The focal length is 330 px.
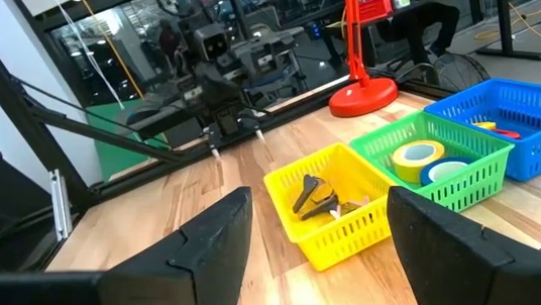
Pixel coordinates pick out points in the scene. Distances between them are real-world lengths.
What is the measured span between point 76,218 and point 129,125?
43.8 cm

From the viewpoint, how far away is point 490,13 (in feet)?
10.848

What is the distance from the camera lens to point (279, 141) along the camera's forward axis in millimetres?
687

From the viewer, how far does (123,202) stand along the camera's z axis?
2.352 ft

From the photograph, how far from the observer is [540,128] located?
1.189ft

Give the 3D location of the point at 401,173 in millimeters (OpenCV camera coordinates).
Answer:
(159, 25, 387)

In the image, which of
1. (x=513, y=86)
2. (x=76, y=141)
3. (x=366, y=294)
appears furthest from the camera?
(x=76, y=141)

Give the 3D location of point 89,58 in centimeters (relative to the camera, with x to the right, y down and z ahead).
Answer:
(-197.4, -103.5, 367.5)

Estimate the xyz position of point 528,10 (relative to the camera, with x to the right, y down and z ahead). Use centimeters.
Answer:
(273.9, -150.7, 322.6)

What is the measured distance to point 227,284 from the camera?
8.0cm

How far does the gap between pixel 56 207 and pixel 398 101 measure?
2.309 feet

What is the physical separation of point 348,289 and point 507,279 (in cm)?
26.2

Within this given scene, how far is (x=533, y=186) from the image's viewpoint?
306 mm

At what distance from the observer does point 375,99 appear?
635 mm

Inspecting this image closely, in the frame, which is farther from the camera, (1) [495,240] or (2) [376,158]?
(2) [376,158]

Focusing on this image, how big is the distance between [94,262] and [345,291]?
0.418 m

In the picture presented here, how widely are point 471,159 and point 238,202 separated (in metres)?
0.343

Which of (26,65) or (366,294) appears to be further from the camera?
(26,65)

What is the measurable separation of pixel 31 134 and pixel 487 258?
2.616ft

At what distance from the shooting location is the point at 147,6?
3585mm

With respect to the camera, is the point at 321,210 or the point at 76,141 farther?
the point at 76,141

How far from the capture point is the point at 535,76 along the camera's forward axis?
2.106 meters

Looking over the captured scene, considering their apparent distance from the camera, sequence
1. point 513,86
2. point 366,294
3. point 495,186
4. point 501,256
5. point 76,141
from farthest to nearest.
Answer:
point 76,141 > point 513,86 > point 495,186 > point 366,294 > point 501,256
